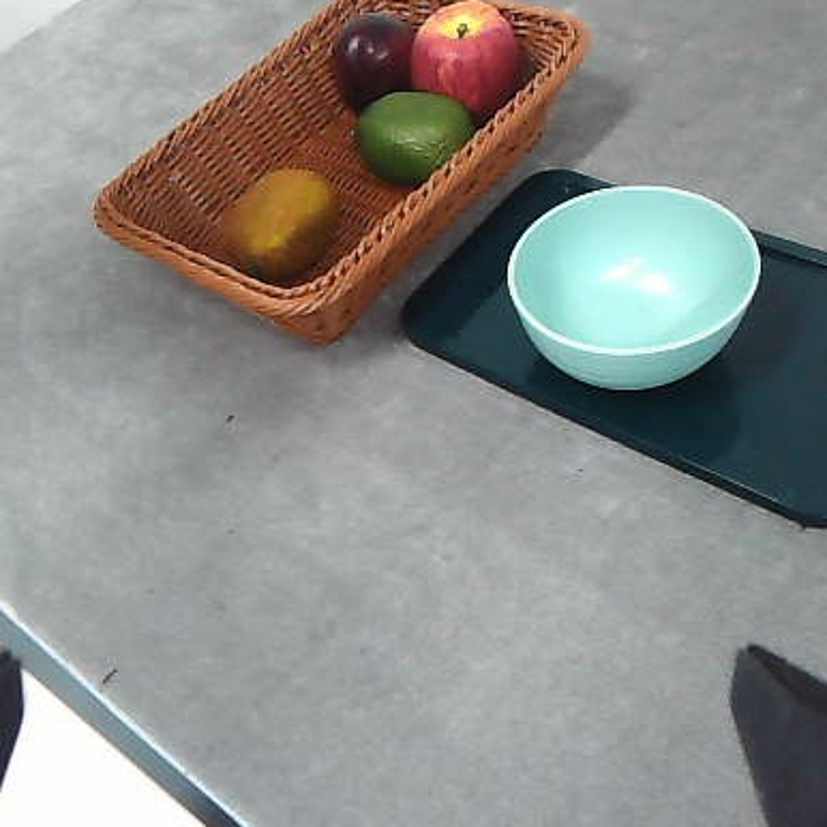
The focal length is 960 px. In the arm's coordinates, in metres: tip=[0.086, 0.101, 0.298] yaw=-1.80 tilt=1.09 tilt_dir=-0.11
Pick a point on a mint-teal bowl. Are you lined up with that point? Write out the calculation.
Mint-teal bowl: pixel (633, 286)
Going straight down, the gripper lands: below the picture
Error right in the picture ~ 0.084 m
Error up in the picture ~ 0.356 m
Picture right, in the arm's axes = (cos(yaw), sin(yaw)) = (cos(-1.80), sin(-1.80)) = (-0.227, -0.974)
Picture up, in the arm's axes = (-sin(yaw), cos(yaw)) = (0.974, -0.227)
Move = error right * picture right + error up * picture up = 0.084 * (-0.227, -0.974) + 0.356 * (0.974, -0.227) = (0.328, -0.163) m
Target = tip + move = (0.086, 0.101) + (0.328, -0.163) = (0.414, -0.062) m
Length of the move = sqrt(0.328**2 + (-0.163)**2) = 0.366 m
Lined up (within 0.02 m)? 0.366 >= 0.02, so no
